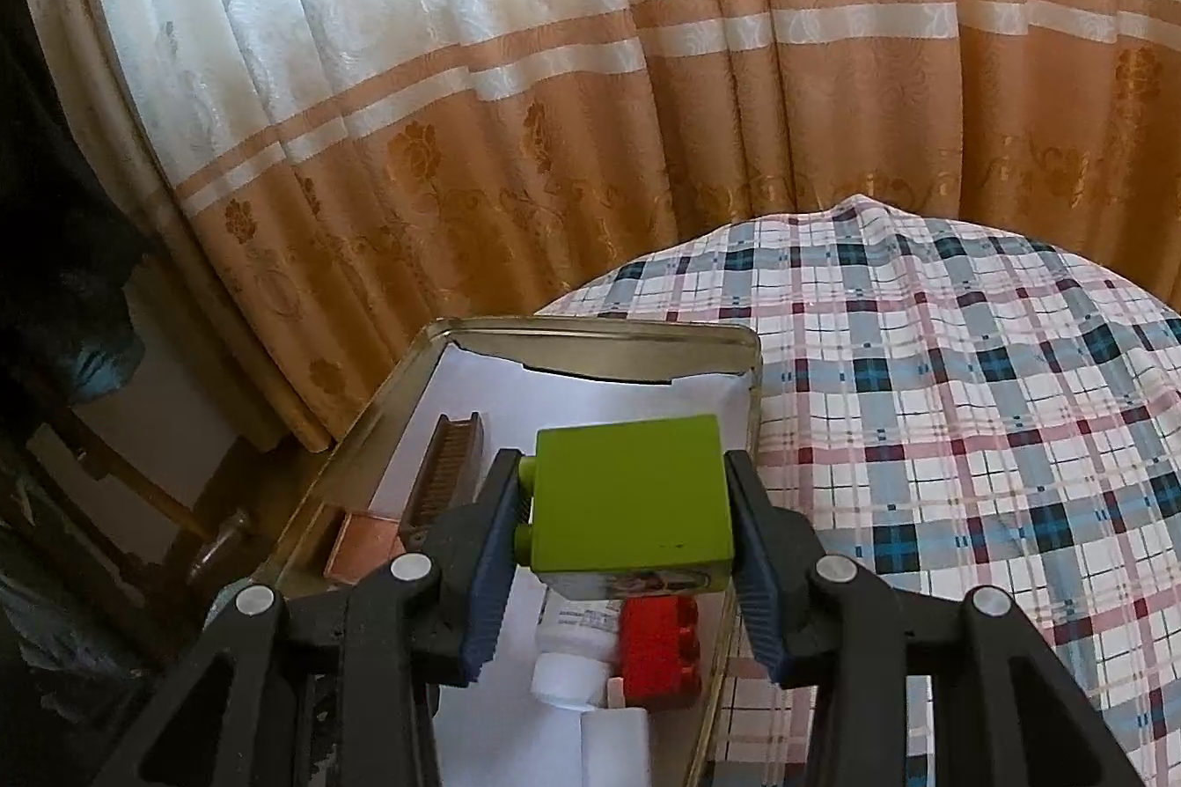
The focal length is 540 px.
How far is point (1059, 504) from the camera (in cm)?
18.3
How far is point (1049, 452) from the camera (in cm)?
20.4
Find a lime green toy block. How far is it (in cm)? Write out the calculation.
Pixel: (629, 502)
Opposite edges: (532, 519), (728, 501)
Size in pixels = √((728 - 532)² + (519 - 501)²) = 197 px
Actual size ≈ 3.6 cm
Distance from the camera = focal length · actual size / size in pixels = 540 · 3.6 / 197 = 9.9 cm
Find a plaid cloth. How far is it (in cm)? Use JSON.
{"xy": [981, 407], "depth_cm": 24.0}
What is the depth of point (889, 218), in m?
0.363
